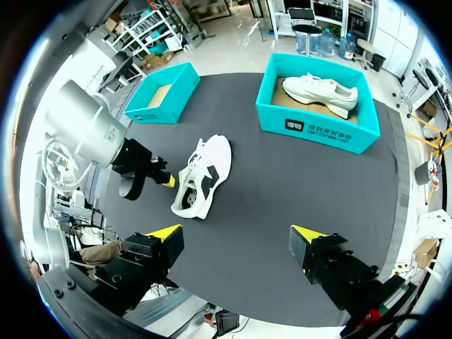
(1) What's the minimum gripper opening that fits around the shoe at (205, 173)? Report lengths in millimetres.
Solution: That'd be about 121 millimetres.
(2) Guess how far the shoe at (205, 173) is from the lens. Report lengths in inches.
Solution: Approximately 16.9 inches.
